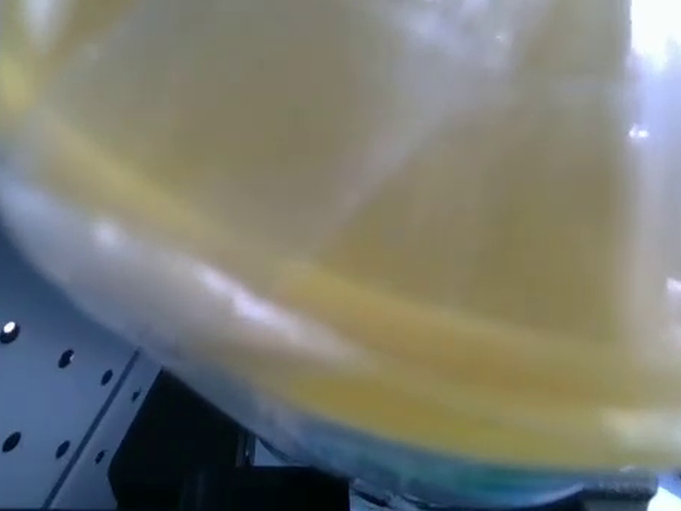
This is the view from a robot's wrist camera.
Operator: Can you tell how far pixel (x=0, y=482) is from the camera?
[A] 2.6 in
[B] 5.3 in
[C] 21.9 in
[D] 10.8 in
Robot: B
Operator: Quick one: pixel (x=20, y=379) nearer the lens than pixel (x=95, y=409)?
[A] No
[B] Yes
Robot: B
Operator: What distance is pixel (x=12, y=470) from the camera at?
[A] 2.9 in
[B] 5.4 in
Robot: B
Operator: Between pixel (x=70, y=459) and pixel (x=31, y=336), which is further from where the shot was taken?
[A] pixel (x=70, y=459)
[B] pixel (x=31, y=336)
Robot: A
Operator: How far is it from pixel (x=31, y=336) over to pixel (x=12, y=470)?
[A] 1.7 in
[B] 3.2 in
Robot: A
